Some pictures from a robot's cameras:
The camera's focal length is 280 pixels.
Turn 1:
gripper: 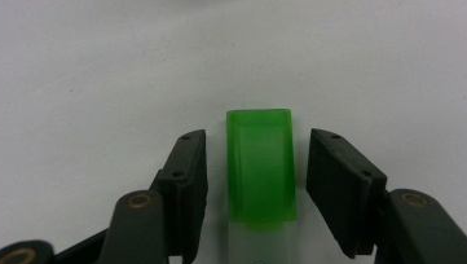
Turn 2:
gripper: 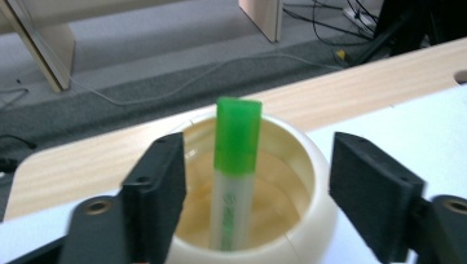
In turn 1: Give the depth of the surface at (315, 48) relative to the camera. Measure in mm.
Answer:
137 millimeters
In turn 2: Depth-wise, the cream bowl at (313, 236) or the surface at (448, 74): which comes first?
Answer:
The cream bowl at (313, 236)
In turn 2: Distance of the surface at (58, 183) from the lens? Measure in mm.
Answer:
286 millimeters
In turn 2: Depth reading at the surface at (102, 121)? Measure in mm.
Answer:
1309 millimeters
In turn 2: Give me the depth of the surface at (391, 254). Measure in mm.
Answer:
74 millimeters
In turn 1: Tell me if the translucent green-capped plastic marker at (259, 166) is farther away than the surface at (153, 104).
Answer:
No
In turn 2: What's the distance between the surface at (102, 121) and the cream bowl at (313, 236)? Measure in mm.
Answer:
1356 millimeters
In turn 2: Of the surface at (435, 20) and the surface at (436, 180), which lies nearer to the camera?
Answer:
The surface at (436, 180)
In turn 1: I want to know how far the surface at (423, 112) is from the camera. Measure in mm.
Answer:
133 millimeters
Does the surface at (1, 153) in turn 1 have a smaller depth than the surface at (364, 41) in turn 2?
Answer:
Yes
